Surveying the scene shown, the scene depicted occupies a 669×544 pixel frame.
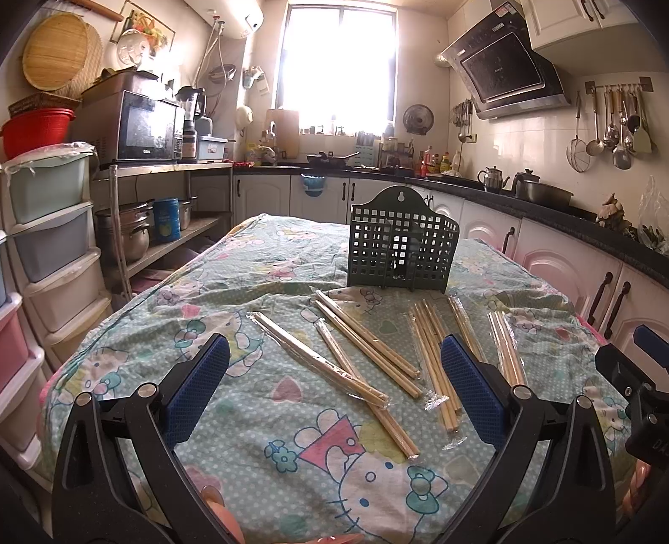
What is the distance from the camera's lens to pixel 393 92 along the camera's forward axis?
2.03 m

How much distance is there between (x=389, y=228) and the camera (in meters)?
0.39

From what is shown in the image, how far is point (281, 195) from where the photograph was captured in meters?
1.76

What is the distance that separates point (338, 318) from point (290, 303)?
6.9cm

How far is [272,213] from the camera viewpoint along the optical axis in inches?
71.36

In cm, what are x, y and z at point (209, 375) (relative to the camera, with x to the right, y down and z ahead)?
(-4.9, 4.1, 8.8)

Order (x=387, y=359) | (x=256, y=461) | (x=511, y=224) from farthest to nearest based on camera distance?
(x=511, y=224)
(x=387, y=359)
(x=256, y=461)

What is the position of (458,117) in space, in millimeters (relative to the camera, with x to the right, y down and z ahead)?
(1108, -1374, 1830)

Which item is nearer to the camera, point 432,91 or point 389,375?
point 389,375

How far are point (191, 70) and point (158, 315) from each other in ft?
6.55

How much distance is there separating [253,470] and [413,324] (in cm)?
25.4

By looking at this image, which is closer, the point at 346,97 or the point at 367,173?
the point at 367,173

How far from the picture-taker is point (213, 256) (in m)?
0.49

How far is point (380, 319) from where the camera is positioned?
329 mm

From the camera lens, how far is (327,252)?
1.865 ft

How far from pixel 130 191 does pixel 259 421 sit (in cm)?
146.1

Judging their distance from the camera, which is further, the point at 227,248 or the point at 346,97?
the point at 346,97

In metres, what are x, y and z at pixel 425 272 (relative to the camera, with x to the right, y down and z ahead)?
(0.151, 0.001, 0.412)

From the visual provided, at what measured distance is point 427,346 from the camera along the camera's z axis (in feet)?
0.90

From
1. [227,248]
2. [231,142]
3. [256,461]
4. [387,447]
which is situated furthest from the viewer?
[231,142]

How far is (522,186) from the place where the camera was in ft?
3.31

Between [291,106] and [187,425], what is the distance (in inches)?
102.53

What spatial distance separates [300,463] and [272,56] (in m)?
2.77
